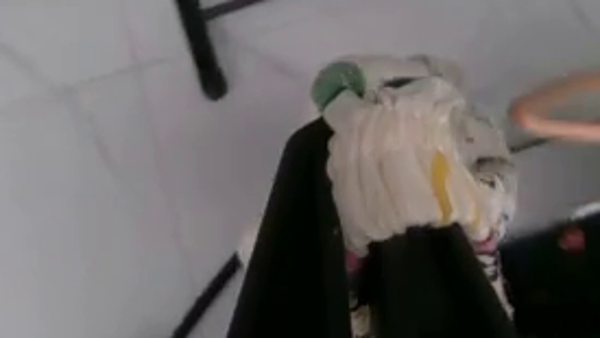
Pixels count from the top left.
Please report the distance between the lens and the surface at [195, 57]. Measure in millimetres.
Somewhere near 1131 millimetres.
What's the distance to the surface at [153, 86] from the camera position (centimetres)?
Its depth is about 116.1 centimetres.
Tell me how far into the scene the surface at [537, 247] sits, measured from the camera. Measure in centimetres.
Its depth is about 86.6 centimetres.
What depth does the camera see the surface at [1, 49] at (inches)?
About 46.2 inches from the camera.
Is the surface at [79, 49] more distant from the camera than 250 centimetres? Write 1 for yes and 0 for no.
0
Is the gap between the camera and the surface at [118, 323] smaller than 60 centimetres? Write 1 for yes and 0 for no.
0
